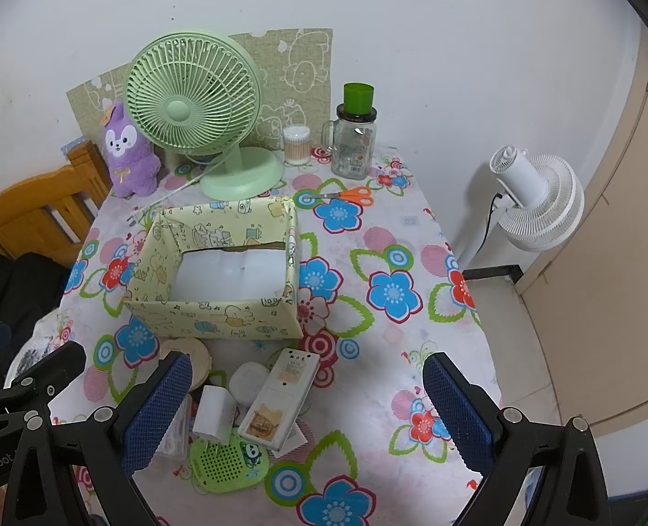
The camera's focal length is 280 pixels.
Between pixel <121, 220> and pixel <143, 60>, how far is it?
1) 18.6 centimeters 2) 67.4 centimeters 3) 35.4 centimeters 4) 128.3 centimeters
3) 35.4 centimeters
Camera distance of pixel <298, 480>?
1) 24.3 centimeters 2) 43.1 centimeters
1) 24.3 centimeters
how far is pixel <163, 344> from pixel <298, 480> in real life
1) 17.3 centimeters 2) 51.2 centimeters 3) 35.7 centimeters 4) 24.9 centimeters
4) 24.9 centimeters
